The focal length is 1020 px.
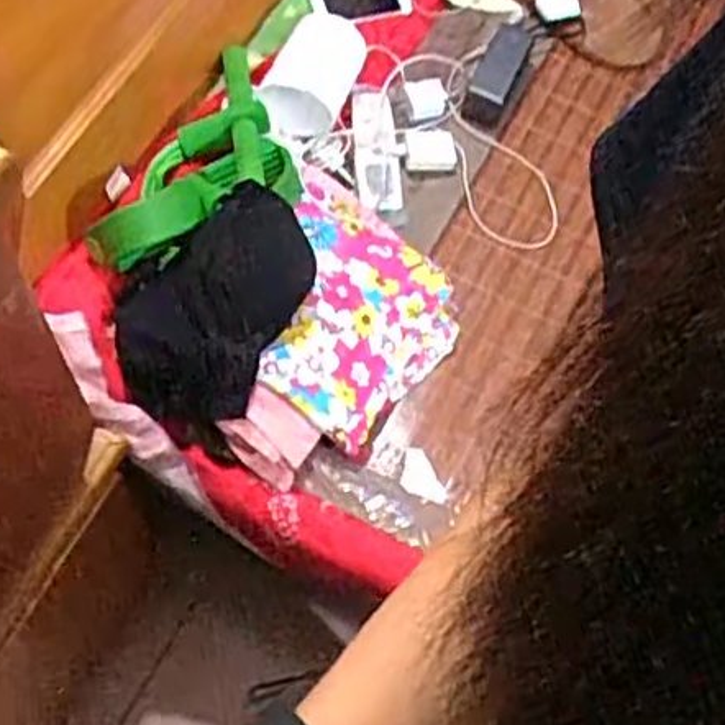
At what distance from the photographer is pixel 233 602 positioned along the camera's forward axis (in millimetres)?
1323

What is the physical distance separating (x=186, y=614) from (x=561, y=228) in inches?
26.13

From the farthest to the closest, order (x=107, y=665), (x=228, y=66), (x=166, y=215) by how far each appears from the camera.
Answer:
(x=107, y=665), (x=228, y=66), (x=166, y=215)

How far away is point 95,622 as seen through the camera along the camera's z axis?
1.23 meters

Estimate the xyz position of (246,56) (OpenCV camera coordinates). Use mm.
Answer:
(-130, -345, 1149)

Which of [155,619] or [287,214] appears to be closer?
[287,214]

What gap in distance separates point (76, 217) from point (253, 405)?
0.27m

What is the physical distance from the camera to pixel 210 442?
1.04 metres

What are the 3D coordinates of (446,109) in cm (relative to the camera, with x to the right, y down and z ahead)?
(9.9, -29.8, 119.8)

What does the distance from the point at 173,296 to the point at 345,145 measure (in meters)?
0.28

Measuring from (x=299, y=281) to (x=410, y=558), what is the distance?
30.8 centimetres

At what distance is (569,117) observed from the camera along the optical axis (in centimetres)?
121.9

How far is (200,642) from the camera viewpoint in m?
1.31

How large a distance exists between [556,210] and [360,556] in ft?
1.48

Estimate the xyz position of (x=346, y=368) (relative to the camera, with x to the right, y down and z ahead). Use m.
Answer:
(-0.016, 0.006, 1.040)

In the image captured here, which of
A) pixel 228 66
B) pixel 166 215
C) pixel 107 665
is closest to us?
pixel 166 215

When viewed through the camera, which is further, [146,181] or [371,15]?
[371,15]

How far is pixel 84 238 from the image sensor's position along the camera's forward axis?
1007 mm

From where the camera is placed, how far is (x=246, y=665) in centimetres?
136.6

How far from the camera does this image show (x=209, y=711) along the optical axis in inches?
52.89

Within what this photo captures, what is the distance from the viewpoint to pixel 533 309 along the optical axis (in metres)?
1.14

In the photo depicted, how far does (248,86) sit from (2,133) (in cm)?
33.0

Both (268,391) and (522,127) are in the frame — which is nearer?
(268,391)
